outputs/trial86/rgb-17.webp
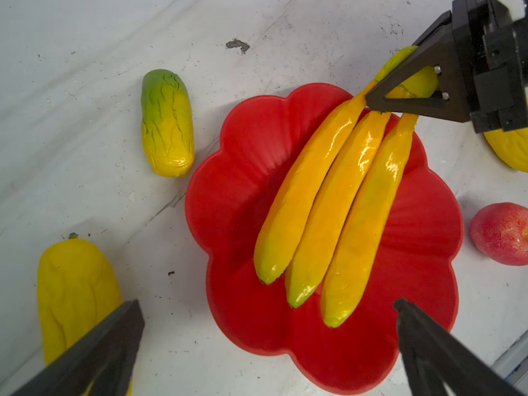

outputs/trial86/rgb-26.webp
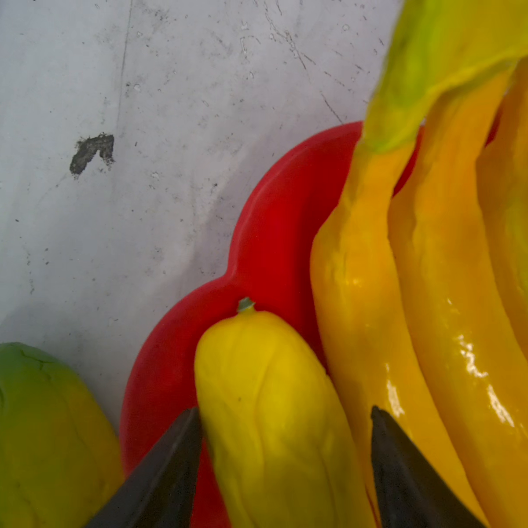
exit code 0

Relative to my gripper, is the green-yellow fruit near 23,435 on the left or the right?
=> left
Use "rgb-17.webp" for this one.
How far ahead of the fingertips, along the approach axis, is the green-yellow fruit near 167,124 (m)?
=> 0.170
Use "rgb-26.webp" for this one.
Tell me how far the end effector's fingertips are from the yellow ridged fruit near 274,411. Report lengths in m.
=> 0.017
